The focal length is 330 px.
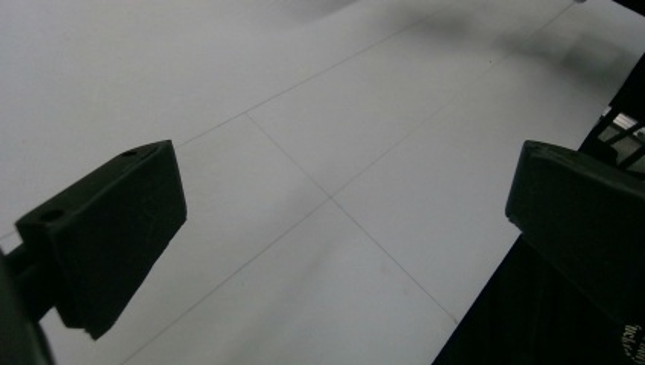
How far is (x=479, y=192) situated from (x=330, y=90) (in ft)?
0.468

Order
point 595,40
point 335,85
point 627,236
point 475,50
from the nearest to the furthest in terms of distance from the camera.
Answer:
1. point 627,236
2. point 335,85
3. point 475,50
4. point 595,40

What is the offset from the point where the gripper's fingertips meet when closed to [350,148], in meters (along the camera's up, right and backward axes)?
(0.021, 0.016, -0.140)

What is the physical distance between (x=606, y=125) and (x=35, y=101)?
48.9 centimetres

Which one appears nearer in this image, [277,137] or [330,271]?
[330,271]

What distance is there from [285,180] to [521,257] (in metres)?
0.174

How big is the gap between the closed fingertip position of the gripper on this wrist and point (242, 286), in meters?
0.108

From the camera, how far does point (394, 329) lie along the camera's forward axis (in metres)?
0.184

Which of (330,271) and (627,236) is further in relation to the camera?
(330,271)

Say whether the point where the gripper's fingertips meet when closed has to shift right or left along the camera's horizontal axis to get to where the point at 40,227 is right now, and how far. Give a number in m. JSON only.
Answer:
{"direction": "left", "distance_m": 0.051}

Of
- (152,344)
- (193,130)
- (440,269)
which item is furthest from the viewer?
(193,130)

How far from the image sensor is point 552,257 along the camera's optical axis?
0.249 ft

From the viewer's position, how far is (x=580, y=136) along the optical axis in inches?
12.03

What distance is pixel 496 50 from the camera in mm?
355

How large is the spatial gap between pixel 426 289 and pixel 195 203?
0.493 ft

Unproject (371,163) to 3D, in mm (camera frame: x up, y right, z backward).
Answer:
(14, 36, -243)

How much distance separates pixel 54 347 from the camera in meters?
0.150

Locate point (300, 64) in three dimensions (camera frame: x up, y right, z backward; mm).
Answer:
(103, -19, -287)

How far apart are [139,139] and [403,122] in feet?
0.648

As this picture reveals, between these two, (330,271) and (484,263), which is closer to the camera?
(330,271)

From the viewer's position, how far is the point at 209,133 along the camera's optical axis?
0.760ft

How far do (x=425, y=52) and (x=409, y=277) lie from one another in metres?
0.233

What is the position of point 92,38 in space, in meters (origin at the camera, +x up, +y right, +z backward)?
(0.114, -0.182, -0.258)

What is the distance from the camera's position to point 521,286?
21.8 cm

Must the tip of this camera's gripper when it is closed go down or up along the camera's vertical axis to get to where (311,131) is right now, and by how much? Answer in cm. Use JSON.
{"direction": "up", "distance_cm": 3.4}

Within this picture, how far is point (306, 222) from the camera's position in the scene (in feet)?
0.684

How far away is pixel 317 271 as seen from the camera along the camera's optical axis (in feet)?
0.634
